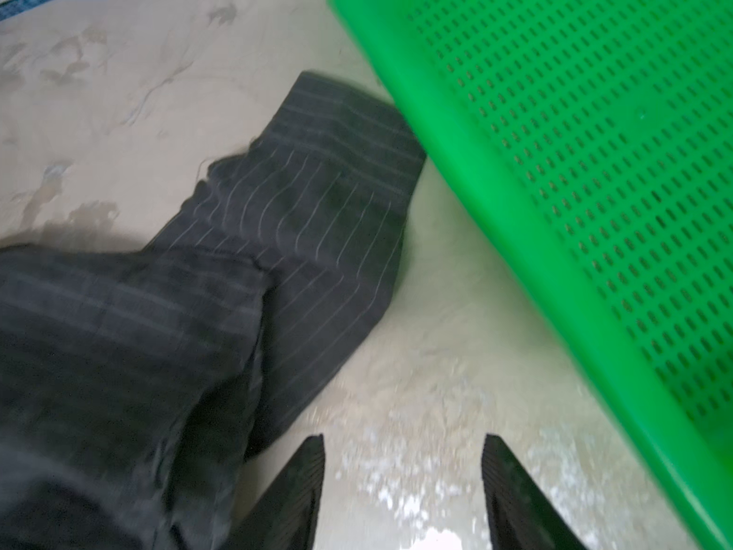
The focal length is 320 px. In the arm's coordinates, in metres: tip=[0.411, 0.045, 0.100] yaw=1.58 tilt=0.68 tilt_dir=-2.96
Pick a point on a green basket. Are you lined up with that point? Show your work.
Green basket: pixel (638, 135)
Going straight down, the gripper lands at: (419, 407)
Gap right in the image ≈ 0.123 m
Gap up in the image ≈ 0.137 m
Image right, in the arm's axes = (cos(yaw), sin(yaw)) = (cos(1.58), sin(1.58)) = (-0.009, 1.000)
Image up, in the arm's axes = (-sin(yaw), cos(yaw)) = (-1.000, -0.009)
Move = gap right × image right + gap up × image up = 0.123 × (-0.009, 1.000) + 0.137 × (-1.000, -0.009) = (-0.138, 0.122) m
Target = tip + move = (0.411, 0.045) + (-0.138, 0.122) = (0.273, 0.167) m
Distance to move = √((-0.138)² + 0.122²) = 0.184 m
Lined up (within 0.02 m)? 0.184 ≥ 0.02, so no
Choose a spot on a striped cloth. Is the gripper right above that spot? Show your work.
Striped cloth: pixel (127, 359)
Going straight down, the gripper lands at: (419, 407)
Gap right in the image ≈ -0.157 m
Gap up in the image ≈ 0.025 m
Image right, in the arm's axes = (cos(yaw), sin(yaw)) = (cos(1.58), sin(1.58)) = (-0.009, 1.000)
Image up, in the arm's axes = (-sin(yaw), cos(yaw)) = (-1.000, -0.009)
Move = gap right × image right + gap up × image up = -0.157 × (-0.009, 1.000) + 0.025 × (-1.000, -0.009) = (-0.024, -0.157) m
Target = tip + move = (0.411, 0.045) + (-0.024, -0.157) = (0.387, -0.112) m
Distance to move = √((-0.024)² + (-0.157)²) = 0.159 m
Lined up (within 0.02 m)? 0.159 ≥ 0.02, so no
